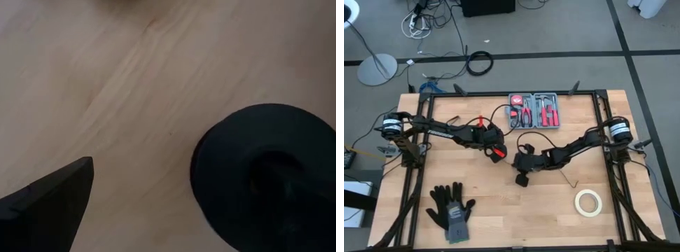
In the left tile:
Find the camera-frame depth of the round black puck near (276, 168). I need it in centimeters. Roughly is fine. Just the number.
9
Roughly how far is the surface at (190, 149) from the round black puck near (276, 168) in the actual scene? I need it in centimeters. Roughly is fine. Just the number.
6
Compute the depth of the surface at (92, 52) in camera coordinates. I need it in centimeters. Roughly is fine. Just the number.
15
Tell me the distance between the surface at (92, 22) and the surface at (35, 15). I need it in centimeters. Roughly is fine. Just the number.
4
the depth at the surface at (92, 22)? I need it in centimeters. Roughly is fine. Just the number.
15
